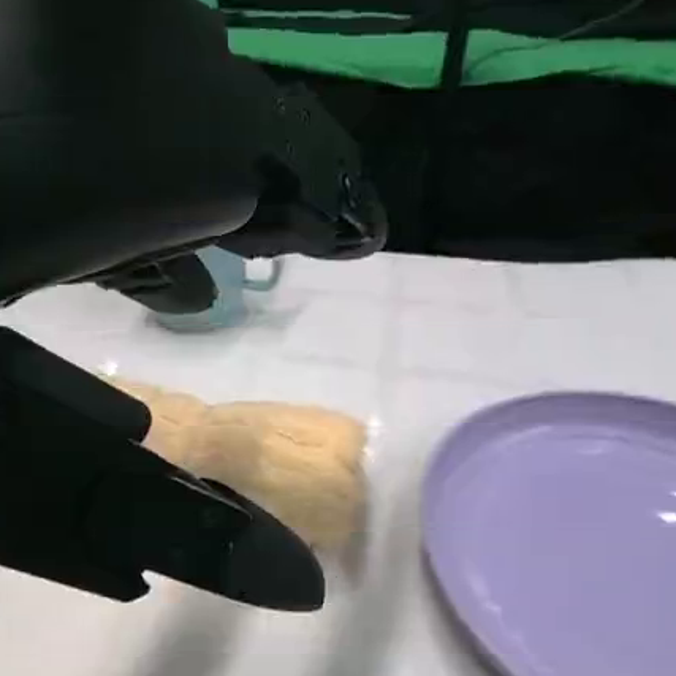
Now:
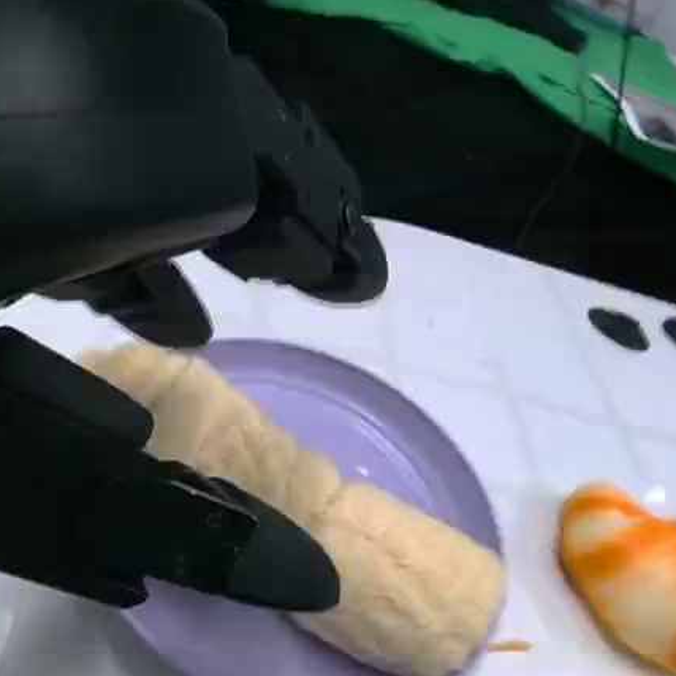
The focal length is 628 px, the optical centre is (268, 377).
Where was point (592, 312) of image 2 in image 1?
out of view
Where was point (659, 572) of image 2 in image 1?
out of view
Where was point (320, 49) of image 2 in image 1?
[524, 113]
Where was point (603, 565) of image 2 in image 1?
out of view
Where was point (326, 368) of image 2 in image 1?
[631, 412]
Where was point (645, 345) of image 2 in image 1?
out of view
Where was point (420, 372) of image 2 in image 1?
out of view
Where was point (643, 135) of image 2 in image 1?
out of view
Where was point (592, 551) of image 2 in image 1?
out of view
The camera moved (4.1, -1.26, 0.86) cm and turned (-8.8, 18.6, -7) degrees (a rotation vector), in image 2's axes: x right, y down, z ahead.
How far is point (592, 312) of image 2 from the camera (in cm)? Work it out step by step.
Same point in image 1: out of view, so can't triangulate
Depth by eye ≈ 53.7 cm
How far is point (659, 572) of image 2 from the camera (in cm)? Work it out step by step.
Same point in image 1: out of view, so can't triangulate
Depth by eye ≈ 28.3 cm
